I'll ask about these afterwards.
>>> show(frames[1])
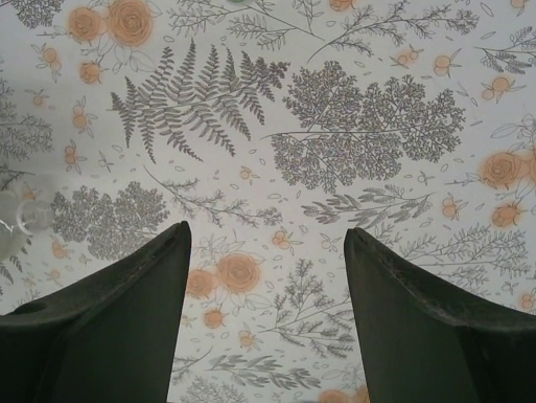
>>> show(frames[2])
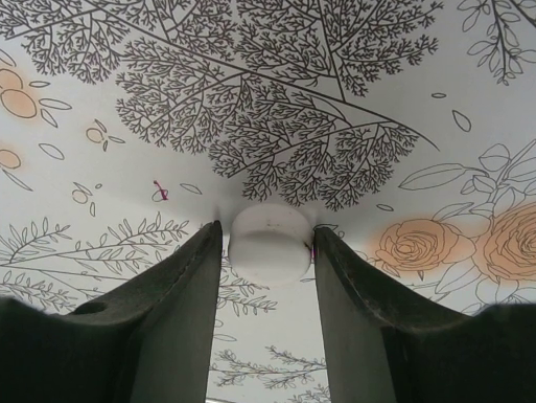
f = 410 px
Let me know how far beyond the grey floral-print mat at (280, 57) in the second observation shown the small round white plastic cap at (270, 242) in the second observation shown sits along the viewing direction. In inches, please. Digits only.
1.1
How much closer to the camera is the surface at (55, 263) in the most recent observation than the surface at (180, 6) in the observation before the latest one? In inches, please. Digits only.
6.0
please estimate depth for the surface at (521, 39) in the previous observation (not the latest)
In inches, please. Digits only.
11.8
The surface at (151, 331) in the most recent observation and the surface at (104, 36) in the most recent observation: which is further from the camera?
surface at (104, 36) in the most recent observation
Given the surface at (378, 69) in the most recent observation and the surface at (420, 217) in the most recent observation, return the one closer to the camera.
surface at (378, 69) in the most recent observation
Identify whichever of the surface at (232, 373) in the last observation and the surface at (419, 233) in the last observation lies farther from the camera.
surface at (232, 373) in the last observation
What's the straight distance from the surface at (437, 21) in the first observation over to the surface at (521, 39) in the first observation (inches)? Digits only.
2.5
